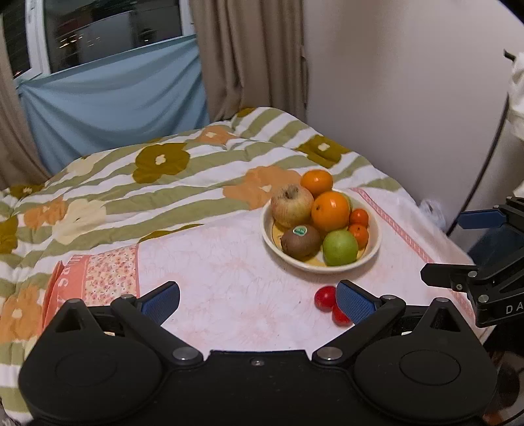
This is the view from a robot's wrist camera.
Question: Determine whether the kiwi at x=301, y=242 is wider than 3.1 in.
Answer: No

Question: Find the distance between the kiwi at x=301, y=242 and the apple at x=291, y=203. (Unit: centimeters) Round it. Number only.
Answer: 7

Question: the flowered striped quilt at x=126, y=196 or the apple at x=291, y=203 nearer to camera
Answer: apple

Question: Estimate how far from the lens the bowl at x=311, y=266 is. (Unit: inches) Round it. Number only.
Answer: 12

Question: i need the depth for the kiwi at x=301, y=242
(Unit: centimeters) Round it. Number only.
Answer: 34

